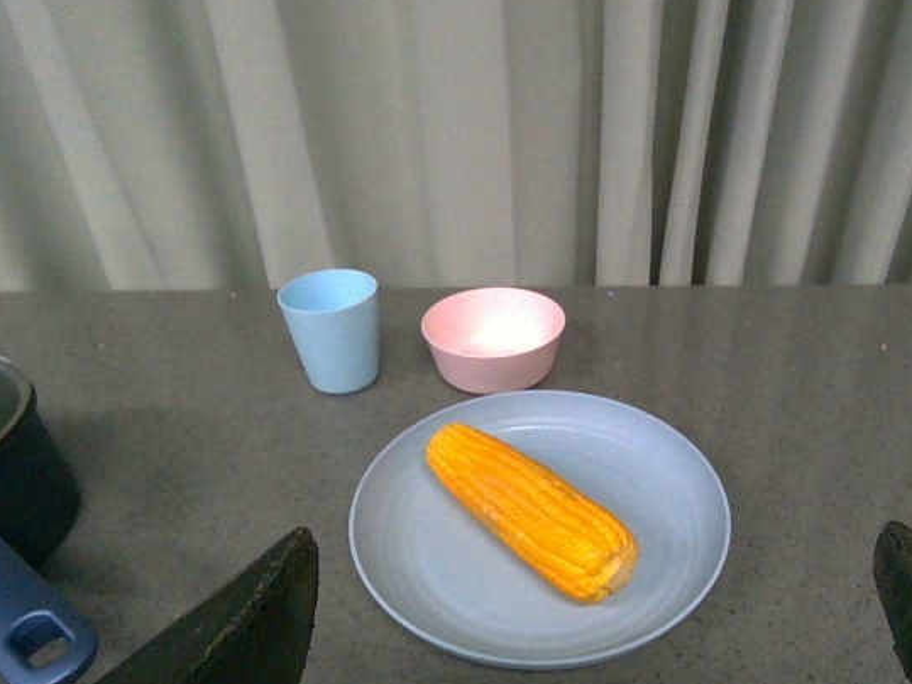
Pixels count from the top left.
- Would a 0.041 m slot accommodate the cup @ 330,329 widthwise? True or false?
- False
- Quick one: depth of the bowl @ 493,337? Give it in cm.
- 61 cm or so.
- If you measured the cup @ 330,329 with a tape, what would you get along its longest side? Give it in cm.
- Around 10 cm long.
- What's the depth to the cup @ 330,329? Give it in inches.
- 20 in.
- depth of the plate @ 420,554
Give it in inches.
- The camera is 15 in from the plate @ 420,554.
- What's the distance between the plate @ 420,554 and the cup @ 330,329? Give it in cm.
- They're about 20 cm apart.
